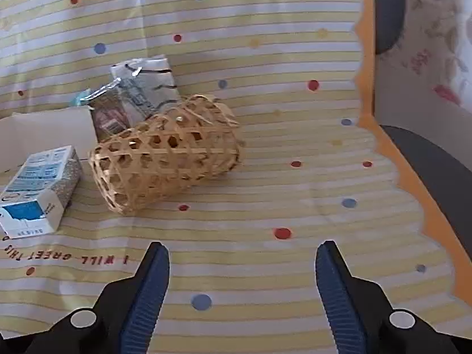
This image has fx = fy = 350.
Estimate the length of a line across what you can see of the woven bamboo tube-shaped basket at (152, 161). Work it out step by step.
True span ≈ 7.5 cm
Edges: (149, 118), (184, 190)
Span in the image = √((184 − 149)² + (190 − 118)²) = 80 px
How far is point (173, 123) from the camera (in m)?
0.32
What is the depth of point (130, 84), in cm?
39.7
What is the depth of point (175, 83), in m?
0.43
